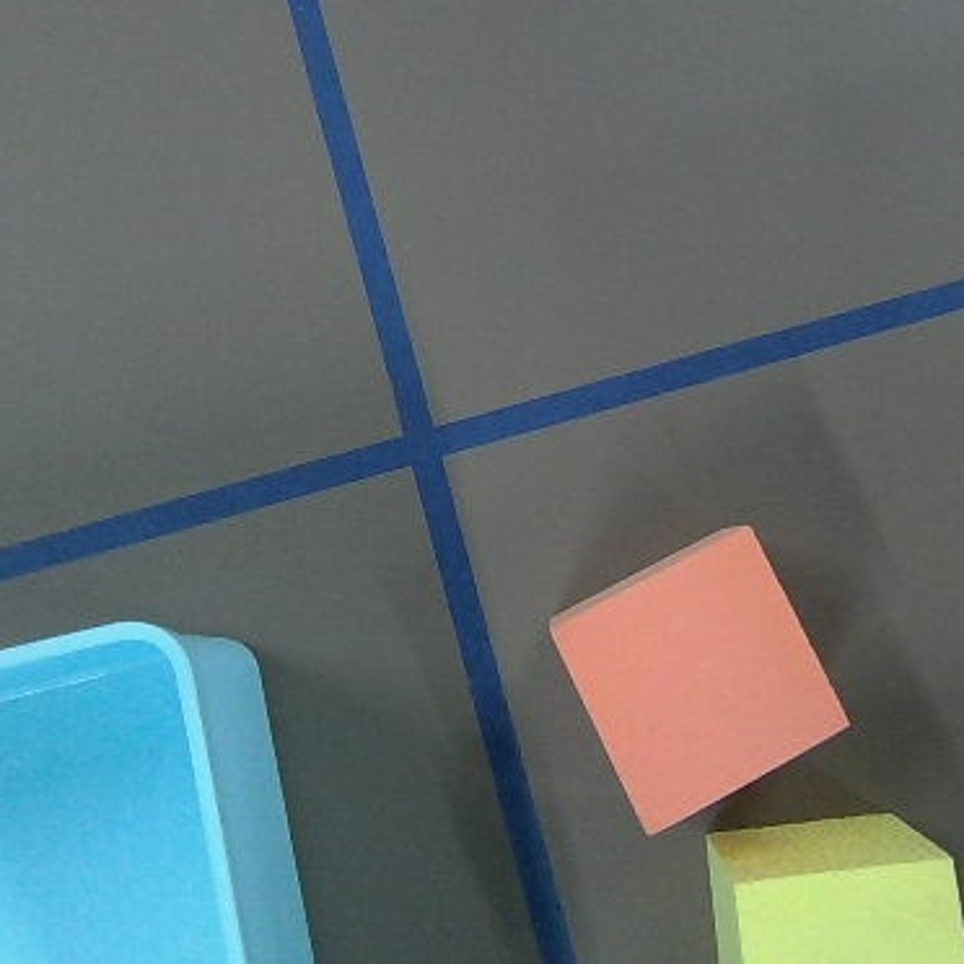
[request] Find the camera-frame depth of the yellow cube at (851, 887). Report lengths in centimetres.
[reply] 32.1 cm.
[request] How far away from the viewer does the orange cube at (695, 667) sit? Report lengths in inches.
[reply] 12.9 in.
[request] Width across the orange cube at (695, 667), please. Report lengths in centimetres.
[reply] 6.1 cm.
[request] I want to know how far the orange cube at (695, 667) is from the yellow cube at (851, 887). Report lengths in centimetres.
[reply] 7.1 cm.
